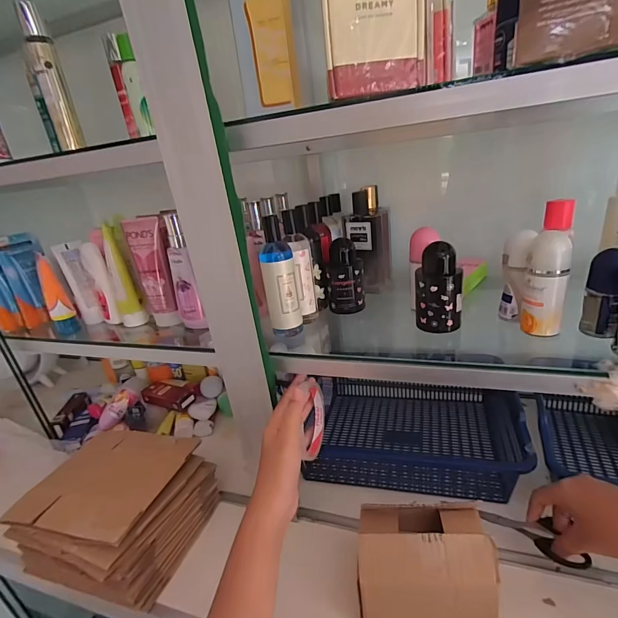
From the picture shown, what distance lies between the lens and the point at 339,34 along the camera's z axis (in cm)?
29.3

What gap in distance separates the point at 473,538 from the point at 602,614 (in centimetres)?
15.9

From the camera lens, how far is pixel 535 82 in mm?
490

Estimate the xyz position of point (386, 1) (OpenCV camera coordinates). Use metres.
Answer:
(0.060, -0.232, 0.282)

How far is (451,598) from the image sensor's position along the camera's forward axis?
1.063 feet

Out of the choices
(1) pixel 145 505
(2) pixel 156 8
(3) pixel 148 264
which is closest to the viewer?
(2) pixel 156 8

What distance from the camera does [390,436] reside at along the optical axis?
622 mm

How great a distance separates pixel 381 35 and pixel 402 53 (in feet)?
0.069

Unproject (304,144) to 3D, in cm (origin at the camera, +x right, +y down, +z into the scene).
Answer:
(-0.6, -26.4, 60.0)

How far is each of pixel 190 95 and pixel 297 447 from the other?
13.22 inches

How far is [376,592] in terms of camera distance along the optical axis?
339 mm

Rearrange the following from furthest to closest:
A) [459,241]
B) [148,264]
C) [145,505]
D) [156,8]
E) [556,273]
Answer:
[459,241], [148,264], [145,505], [556,273], [156,8]

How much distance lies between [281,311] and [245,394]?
0.356 feet

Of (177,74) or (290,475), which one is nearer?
(177,74)

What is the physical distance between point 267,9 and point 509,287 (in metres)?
0.373

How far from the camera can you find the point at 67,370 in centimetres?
101.1

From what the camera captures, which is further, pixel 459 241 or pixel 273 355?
pixel 459 241

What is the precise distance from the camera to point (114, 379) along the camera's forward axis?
34.91 inches

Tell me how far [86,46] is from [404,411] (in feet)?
3.087

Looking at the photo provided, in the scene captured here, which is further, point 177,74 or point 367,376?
point 367,376

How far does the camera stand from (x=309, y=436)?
464 millimetres

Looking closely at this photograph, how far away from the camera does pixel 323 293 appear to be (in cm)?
52.4

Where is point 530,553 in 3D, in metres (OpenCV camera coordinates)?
(0.262, 0.288, 0.408)
